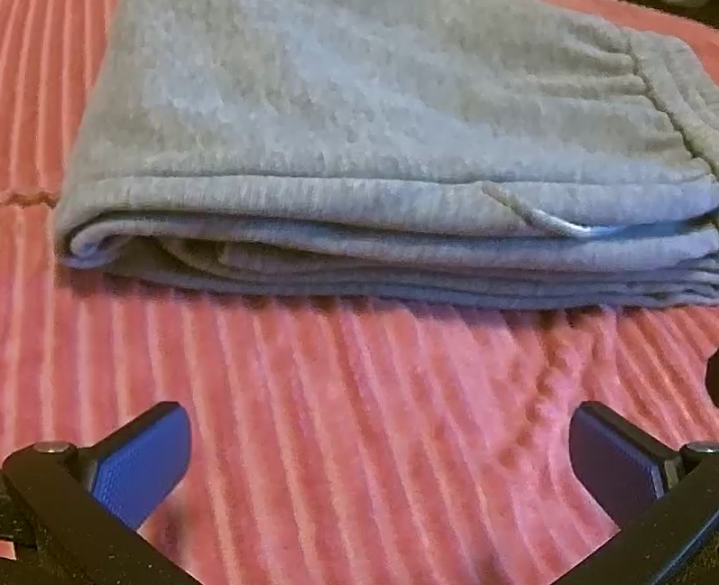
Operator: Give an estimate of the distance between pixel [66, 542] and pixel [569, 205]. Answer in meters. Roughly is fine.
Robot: About 0.22 meters.
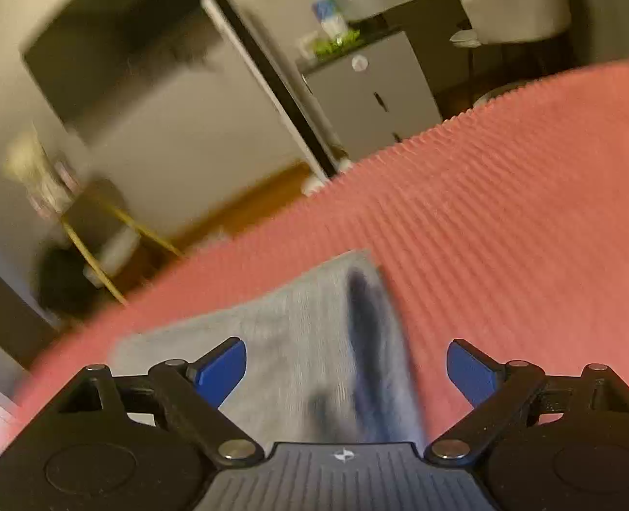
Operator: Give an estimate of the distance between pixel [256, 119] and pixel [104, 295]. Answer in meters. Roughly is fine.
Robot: About 1.31 meters.
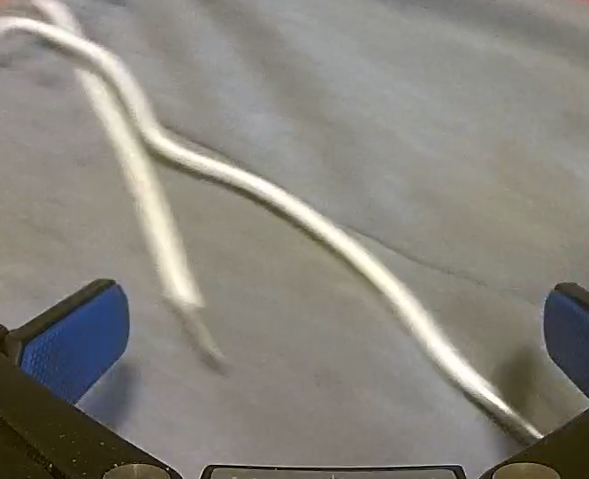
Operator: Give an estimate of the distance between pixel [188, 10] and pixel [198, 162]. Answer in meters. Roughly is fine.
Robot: About 0.10 meters.
